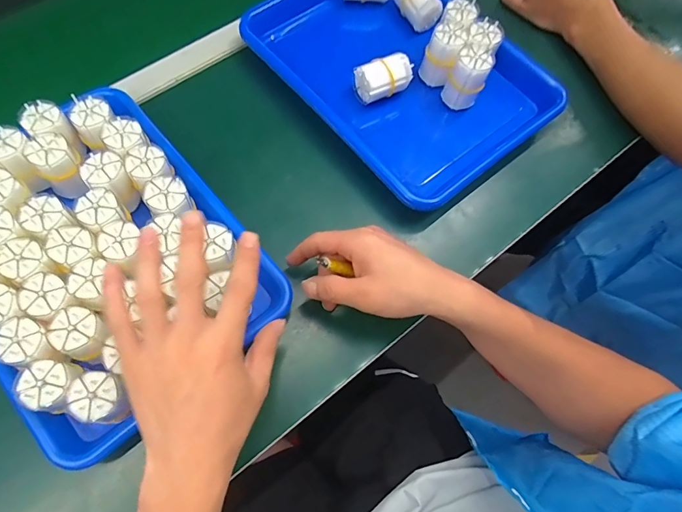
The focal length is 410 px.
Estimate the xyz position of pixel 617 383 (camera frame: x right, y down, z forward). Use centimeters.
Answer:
(23.9, 11.3, 37.0)

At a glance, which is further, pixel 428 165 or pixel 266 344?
pixel 428 165

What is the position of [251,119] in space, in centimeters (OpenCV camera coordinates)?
(-10.8, -15.9, 49.0)

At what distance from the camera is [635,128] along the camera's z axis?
54.5 centimetres

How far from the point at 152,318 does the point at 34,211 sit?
18.6 centimetres

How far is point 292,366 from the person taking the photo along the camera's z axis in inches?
14.91

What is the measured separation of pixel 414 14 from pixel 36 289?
52.5cm

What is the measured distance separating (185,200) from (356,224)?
0.18m

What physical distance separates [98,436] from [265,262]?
0.21m

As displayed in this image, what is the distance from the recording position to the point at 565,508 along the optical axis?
342 mm

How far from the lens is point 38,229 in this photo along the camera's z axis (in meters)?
0.34

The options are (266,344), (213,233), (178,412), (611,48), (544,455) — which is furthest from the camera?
(611,48)

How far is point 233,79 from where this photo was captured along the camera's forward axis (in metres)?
0.51

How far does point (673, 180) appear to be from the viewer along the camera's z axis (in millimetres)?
597

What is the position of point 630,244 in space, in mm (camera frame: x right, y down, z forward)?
(440, -14, 674)

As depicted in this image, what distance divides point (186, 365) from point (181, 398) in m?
0.02

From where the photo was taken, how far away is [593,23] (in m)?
0.56

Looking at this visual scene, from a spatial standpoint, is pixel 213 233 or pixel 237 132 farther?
pixel 237 132

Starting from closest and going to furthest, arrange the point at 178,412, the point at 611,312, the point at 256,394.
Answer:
the point at 178,412, the point at 256,394, the point at 611,312

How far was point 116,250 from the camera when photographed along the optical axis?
338 mm

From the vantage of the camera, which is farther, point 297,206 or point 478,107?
point 478,107

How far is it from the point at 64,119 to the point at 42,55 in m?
0.88

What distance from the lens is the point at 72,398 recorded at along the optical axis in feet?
0.94
